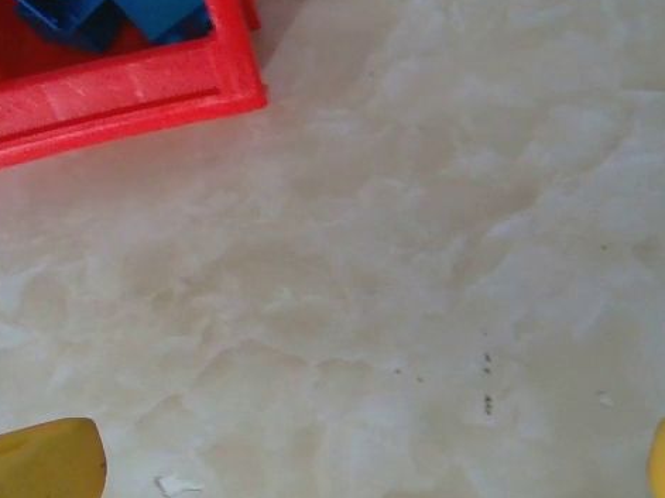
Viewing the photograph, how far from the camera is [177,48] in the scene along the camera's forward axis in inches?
7.77

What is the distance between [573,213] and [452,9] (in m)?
0.107

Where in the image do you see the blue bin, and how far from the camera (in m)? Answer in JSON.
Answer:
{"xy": [106, 98], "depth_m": 0.205}

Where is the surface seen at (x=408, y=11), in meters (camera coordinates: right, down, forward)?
(0.034, -0.106, 0.243)

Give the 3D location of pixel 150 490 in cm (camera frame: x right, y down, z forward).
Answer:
(-6.4, 8.5, 20.1)

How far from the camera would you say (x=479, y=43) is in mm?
234

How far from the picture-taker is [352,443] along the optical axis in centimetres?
19.6

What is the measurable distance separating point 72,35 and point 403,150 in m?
0.148

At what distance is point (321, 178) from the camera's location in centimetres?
22.6

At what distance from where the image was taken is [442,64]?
0.766 feet

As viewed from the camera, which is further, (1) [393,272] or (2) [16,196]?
(2) [16,196]

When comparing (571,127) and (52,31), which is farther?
(52,31)

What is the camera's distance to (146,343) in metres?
0.217

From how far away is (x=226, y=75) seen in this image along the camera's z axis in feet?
0.655

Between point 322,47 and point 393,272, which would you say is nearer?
point 393,272

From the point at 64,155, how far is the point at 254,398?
5.30 inches

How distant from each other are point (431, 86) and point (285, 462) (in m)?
0.158

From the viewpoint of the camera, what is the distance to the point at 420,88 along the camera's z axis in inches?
9.12
